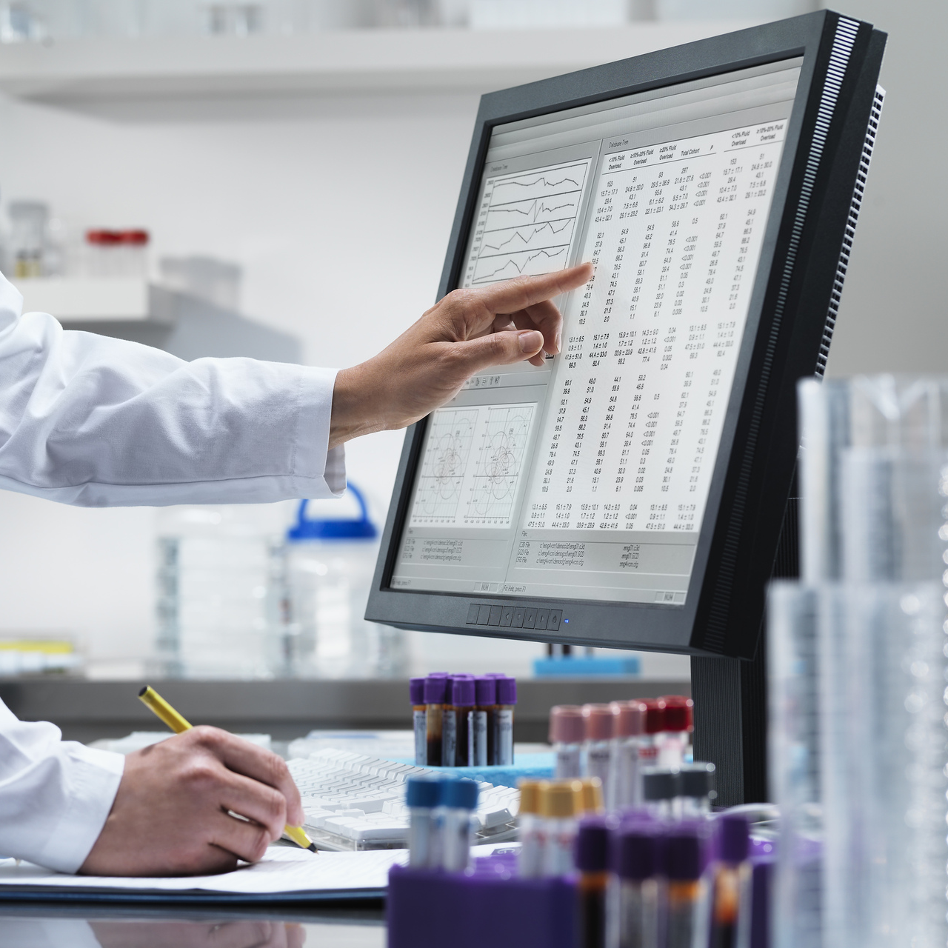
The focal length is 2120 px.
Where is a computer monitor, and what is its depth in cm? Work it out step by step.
Position in the image: (646, 341)
Edges: (526, 637), (776, 23)
Apparent span = sqrt((776 - 526)**2 + (637 - 23)**2) = 663 px
True span ~ 39.1 cm
Depth = focal length * true span / apparent span = 2120 * 39.1 / 663 = 125.0 cm
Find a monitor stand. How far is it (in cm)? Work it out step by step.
Position in the image: (739, 700)
Edges: (717, 805), (793, 498)
Apparent span = sqrt((793 - 717)**2 + (805 - 498)**2) = 316 px
True span ~ 18.9 cm
Depth = focal length * true span / apparent span = 2120 * 18.9 / 316 = 126.8 cm
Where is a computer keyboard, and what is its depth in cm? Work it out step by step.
Position in the image: (381, 802)
Edges: (301, 793), (512, 816)
Apparent span = sqrt((512 - 301)**2 + (816 - 793)**2) = 212 px
True span ~ 12.8 cm
Depth = focal length * true span / apparent span = 2120 * 12.8 / 212 = 128.0 cm
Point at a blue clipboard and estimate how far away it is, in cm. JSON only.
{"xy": [7, 893], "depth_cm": 111.1}
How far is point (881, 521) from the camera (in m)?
0.865
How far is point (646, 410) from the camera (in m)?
1.232
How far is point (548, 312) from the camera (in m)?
1.320
